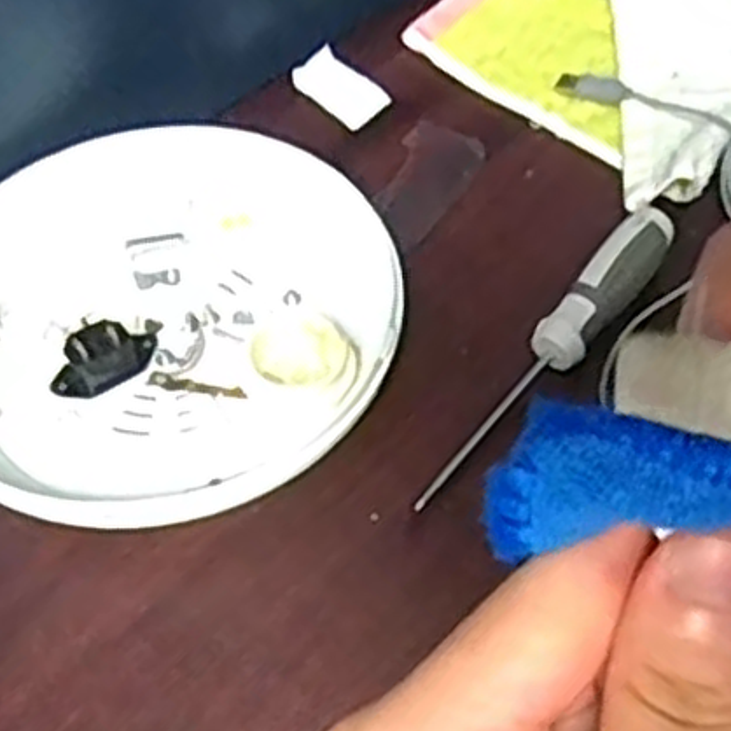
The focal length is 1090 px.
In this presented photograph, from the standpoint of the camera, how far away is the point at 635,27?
60.1 cm

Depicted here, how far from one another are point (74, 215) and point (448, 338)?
0.598 ft

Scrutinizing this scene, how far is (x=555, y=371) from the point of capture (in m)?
0.481

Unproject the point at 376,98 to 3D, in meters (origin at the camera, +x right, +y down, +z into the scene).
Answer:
(0.007, -0.137, 0.592)

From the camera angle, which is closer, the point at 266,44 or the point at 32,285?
the point at 32,285

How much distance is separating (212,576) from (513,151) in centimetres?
27.2

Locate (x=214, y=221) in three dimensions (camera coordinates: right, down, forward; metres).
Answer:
(-0.070, -0.067, 0.538)

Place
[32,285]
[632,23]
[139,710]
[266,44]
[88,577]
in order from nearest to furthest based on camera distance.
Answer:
[139,710] → [88,577] → [32,285] → [632,23] → [266,44]

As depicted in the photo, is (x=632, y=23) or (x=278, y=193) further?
(x=632, y=23)

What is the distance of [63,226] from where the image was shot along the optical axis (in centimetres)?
52.9

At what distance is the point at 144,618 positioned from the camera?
0.424 meters

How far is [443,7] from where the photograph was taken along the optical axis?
0.622m

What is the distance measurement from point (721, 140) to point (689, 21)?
3.98 inches

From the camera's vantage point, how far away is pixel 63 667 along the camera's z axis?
414mm

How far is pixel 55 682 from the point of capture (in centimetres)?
41.0

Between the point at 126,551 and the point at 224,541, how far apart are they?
4.0 centimetres

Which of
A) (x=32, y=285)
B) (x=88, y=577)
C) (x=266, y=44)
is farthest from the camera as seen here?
(x=266, y=44)

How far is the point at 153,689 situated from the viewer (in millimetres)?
404

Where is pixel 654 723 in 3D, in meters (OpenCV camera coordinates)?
(0.037, 0.045, 0.133)

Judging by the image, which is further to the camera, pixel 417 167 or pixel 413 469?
pixel 417 167

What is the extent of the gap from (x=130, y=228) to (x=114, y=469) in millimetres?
128

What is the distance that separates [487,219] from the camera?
545 millimetres

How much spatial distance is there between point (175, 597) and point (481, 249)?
222 millimetres
